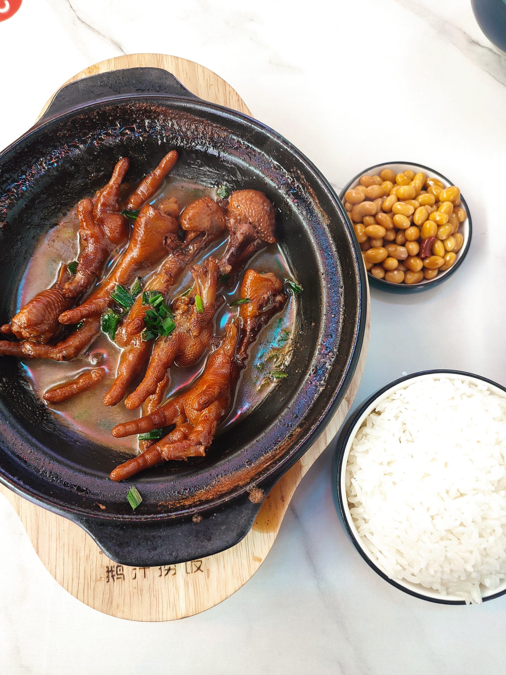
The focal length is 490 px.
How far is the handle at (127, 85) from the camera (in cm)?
29.4
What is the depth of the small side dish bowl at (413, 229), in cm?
32.6
